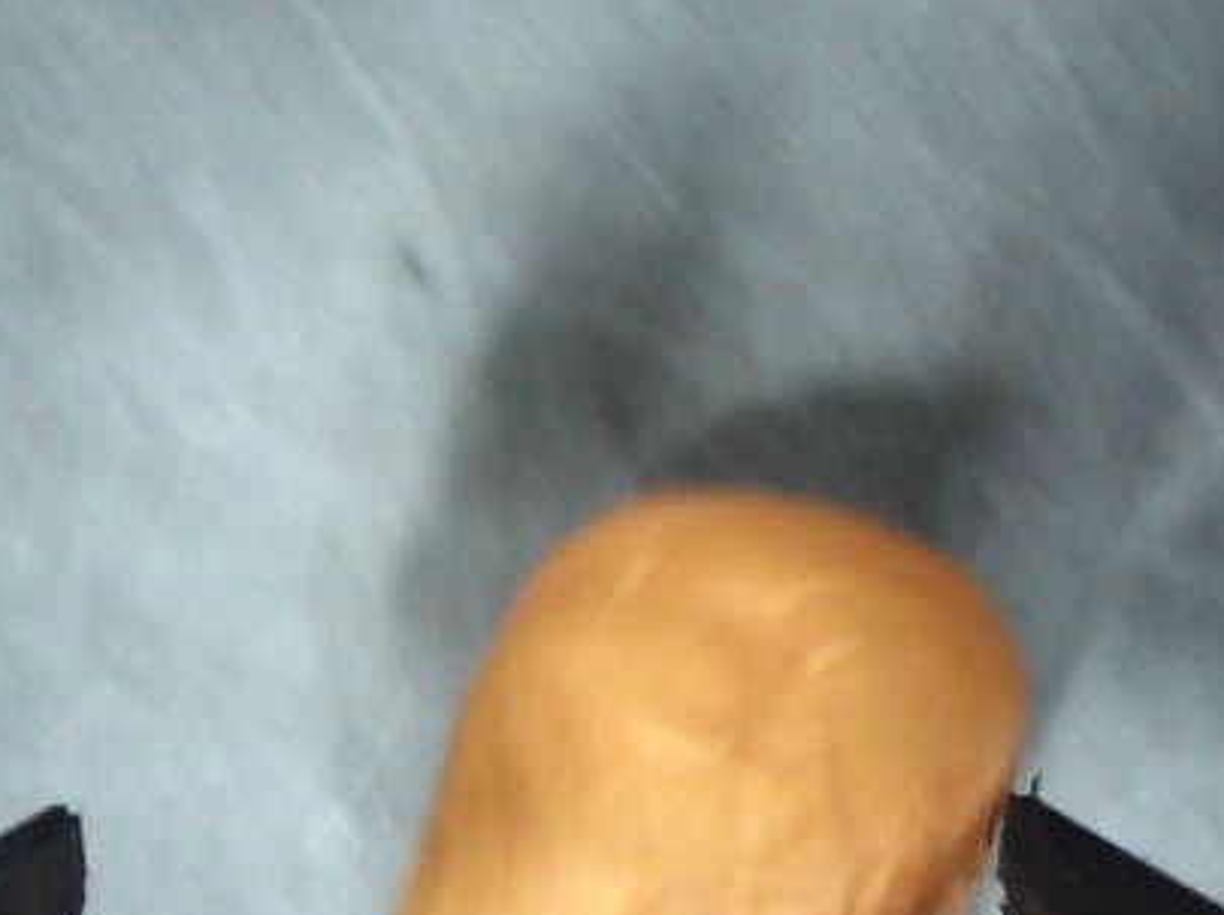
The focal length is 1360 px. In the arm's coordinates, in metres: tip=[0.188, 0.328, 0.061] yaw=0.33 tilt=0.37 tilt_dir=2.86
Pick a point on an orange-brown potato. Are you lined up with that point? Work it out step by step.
Orange-brown potato: pixel (696, 865)
Going straight down, the gripper lands at: (552, 848)
Gap right in the picture: about 0.015 m
Gap up in the picture: about 0.004 m
Picture right, in the arm's axes = (cos(yaw), sin(yaw)) = (cos(0.33), sin(0.33)) = (0.946, 0.324)
Picture up, in the arm's axes = (-sin(yaw), cos(yaw)) = (-0.324, 0.946)
Move = gap right * picture right + gap up * picture up = 0.015 * (0.946, 0.324) + 0.004 * (-0.324, 0.946) = (0.013, 0.009) m
Target = tip + move = (0.188, 0.328) + (0.013, 0.009) = (0.201, 0.337) m
Distance to move = sqrt(0.013^2 + 0.009^2) = 0.016 m
Lined up (within 0.02 m)? 0.016 < 0.02, so yes
